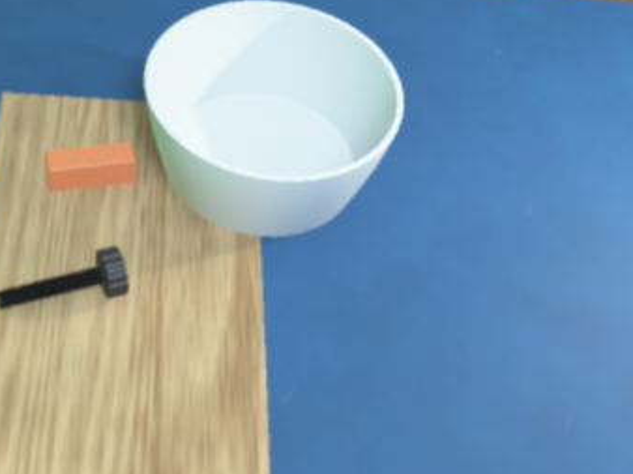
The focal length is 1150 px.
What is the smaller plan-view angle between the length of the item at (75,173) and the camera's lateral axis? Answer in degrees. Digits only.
17

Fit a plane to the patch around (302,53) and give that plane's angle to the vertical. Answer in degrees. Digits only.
13

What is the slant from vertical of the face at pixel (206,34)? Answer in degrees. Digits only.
11

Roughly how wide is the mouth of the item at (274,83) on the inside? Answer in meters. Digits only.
0.20

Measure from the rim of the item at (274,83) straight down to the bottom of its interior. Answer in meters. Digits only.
0.09

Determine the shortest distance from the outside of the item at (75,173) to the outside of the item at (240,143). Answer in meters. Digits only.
0.02

